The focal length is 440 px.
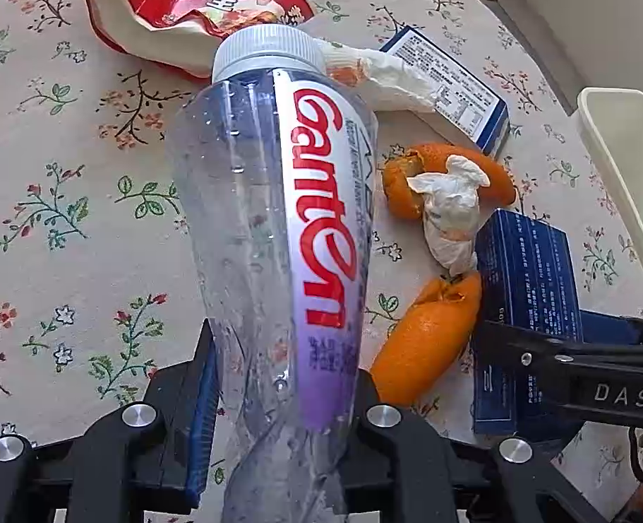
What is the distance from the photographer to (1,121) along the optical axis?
183 mm

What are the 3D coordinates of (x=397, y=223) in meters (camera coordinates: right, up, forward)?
(0.041, 0.020, 0.234)

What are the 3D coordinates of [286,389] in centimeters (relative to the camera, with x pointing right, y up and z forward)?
(-0.6, -2.4, 7.8)

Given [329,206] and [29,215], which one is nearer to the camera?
[329,206]

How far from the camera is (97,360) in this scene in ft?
0.550

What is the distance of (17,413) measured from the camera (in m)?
0.148

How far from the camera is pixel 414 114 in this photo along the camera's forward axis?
266mm

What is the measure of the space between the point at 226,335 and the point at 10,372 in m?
0.137

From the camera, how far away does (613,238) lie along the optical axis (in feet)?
0.956

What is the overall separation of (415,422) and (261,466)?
0.031m

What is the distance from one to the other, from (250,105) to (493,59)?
12.20 inches

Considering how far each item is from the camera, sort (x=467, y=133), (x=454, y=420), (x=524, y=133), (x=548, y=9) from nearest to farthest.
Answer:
(x=454, y=420)
(x=467, y=133)
(x=524, y=133)
(x=548, y=9)

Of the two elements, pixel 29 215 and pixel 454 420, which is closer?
pixel 29 215

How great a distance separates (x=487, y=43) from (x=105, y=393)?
0.379 m

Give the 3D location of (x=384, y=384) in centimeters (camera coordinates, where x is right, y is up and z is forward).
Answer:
(2.9, -5.5, 18.7)

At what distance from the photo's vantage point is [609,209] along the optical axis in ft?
0.988

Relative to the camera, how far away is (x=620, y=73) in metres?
0.611

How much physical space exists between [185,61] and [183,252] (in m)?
0.100

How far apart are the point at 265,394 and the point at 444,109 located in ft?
0.749

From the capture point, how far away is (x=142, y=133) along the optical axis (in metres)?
0.208

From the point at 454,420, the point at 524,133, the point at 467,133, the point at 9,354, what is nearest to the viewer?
the point at 9,354

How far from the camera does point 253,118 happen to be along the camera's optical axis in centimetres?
9.0

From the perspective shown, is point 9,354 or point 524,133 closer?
point 9,354
